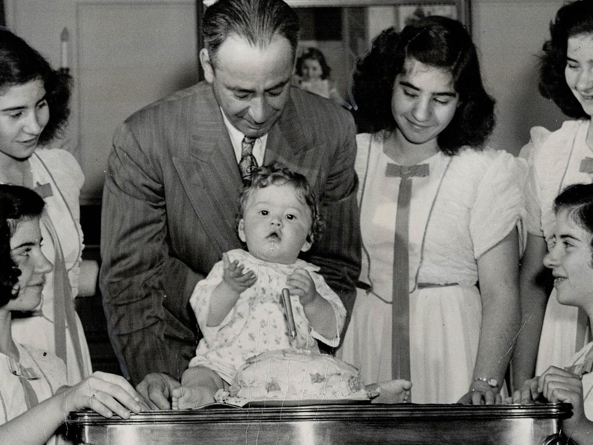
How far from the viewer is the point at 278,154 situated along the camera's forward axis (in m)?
3.11

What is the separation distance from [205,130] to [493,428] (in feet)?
4.51

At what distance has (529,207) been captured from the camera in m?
3.18

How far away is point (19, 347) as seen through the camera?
2776mm

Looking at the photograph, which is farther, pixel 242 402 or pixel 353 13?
pixel 353 13

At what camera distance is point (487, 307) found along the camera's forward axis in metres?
3.12

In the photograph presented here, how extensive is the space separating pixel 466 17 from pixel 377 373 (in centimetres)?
120

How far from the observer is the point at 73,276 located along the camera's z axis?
10.3 ft

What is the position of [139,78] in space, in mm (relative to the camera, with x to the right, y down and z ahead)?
(-510, -467, 3225)

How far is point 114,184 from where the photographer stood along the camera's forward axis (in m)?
3.14

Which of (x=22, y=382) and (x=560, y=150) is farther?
(x=560, y=150)

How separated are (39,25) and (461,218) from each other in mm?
1481

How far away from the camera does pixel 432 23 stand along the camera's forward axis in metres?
3.21

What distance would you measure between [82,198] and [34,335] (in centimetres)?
46

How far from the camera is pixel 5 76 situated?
3.07 meters

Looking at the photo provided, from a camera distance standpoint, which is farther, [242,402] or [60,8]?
[60,8]

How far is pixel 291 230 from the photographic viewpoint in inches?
115

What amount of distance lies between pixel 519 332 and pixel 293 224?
0.81m

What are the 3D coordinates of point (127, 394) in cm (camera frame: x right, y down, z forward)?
(-38, 38, 222)

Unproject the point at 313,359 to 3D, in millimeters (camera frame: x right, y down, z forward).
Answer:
(41, 332, 2418)

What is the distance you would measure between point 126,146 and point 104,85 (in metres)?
0.22
